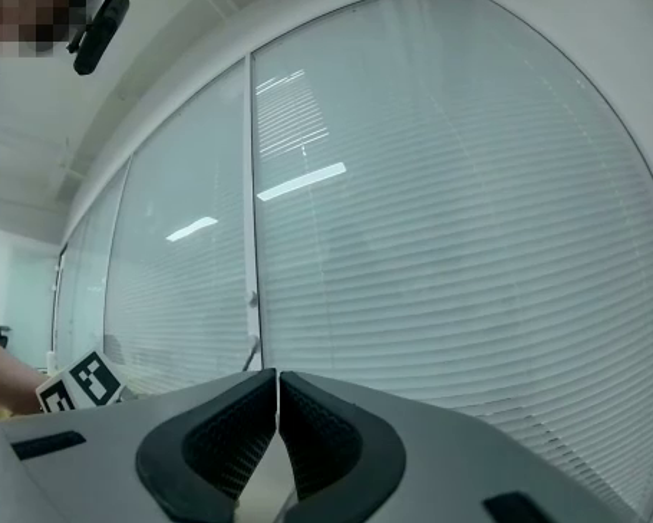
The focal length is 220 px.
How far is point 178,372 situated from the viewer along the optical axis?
53.0 centimetres

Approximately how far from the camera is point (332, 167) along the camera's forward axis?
1.666ft

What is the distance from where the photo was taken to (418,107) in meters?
0.466

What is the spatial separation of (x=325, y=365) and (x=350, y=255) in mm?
230

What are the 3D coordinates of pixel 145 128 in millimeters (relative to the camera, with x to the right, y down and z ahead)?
(-1226, -970, 1045)

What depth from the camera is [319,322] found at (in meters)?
0.441

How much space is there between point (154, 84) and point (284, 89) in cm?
195.8

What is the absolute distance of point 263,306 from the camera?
485 millimetres

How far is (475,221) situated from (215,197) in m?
0.689

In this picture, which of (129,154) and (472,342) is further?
(129,154)

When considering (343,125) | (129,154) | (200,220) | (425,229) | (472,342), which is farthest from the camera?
(129,154)

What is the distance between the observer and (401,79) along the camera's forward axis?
0.497 meters

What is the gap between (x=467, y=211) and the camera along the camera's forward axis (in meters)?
0.394

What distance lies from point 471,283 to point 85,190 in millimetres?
3324

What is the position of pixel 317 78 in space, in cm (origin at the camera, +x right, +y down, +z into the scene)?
(0.0, -60.0, 59.4)

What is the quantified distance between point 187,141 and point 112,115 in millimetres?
1932

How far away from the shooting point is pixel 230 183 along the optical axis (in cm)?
61.0

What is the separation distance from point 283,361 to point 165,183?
901 mm

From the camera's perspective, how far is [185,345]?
54.1 centimetres

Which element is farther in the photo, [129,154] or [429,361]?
[129,154]

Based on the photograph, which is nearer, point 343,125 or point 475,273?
point 475,273

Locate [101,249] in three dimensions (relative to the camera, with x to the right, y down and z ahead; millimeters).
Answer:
(-1450, -83, 941)

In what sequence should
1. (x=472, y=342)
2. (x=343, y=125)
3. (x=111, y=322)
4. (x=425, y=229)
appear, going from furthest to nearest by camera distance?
(x=111, y=322) → (x=343, y=125) → (x=425, y=229) → (x=472, y=342)
